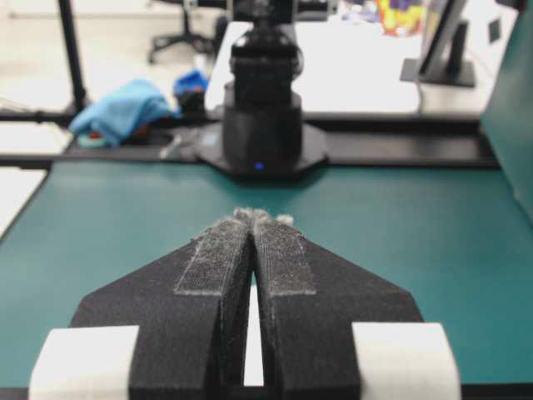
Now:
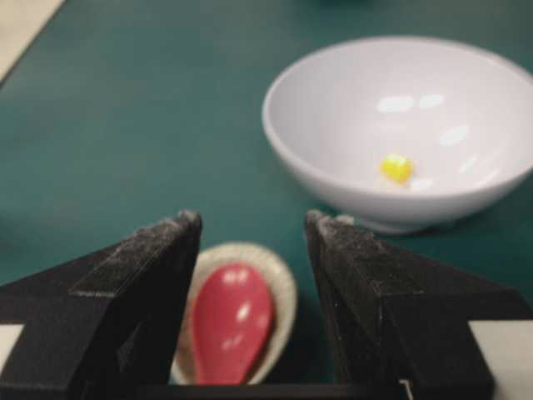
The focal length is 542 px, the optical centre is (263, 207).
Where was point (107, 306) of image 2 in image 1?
on the gripper
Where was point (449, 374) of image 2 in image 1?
on the gripper
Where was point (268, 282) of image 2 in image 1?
out of view
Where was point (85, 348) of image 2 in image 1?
on the gripper
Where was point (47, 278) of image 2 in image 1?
on the gripper
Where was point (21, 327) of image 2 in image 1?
on the gripper
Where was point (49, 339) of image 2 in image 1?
on the gripper
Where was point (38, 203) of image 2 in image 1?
out of view
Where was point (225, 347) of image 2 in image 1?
out of view
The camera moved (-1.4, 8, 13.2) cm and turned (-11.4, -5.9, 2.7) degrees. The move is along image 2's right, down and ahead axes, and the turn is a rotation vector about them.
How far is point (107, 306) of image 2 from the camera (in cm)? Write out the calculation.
Match in image 1: it moves with the camera, so can't triangulate
Depth ≈ 8.2 cm
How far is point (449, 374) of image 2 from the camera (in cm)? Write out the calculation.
Match in image 1: it moves with the camera, so can't triangulate
Depth ≈ 7.0 cm
